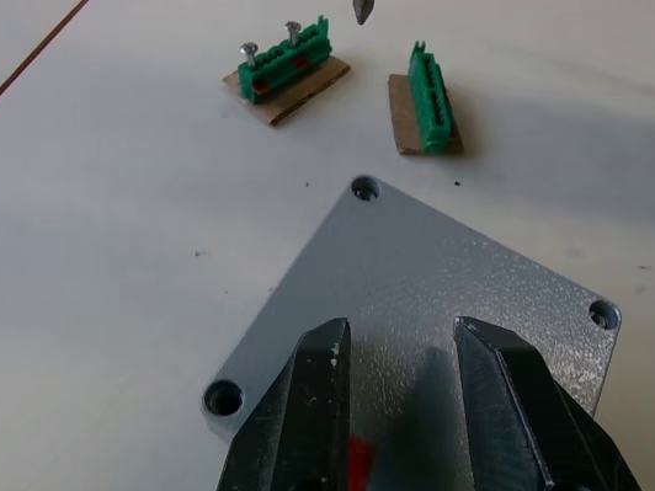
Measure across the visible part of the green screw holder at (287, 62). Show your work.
True span ≈ 1.5 cm
Endpoints: (277, 45), (297, 78)
Apparent span = sqrt((297 - 277)^2 + (78 - 45)^2) = 39 px
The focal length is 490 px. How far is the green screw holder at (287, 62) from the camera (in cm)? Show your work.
Distance = focal length * true span / apparent span = 490 * 1.5 / 39 = 18.8 cm
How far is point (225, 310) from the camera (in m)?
0.165
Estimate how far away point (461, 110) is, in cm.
22.6
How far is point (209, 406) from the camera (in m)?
0.096
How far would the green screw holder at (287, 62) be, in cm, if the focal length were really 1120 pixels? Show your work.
Distance = focal length * true span / apparent span = 1120 * 1.5 / 39 = 43.1 cm
